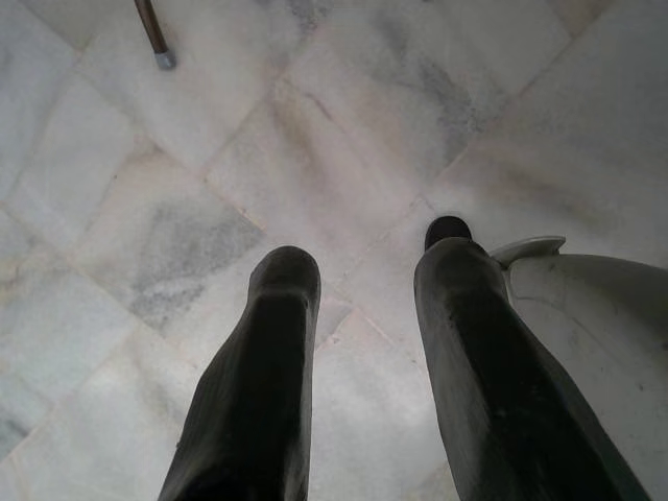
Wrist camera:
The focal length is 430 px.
Looking at the spot at (51, 193) and the spot at (573, 157), what sits nearer the lens is the spot at (573, 157).
The camera sees the spot at (105, 109) at a depth of 0.65 metres.
The Euclidean distance from the spot at (209, 110) to the spot at (51, 193) measures 0.29 metres.
Looking through the camera, the spot at (336, 480) is about 0.66 metres away.
The distance from the camera to the spot at (209, 110) is 0.63 metres.
Measured from the camera, the spot at (208, 257) is 0.65 metres away.
Relative to the camera, the spot at (46, 284) sits at a depth of 0.69 metres.
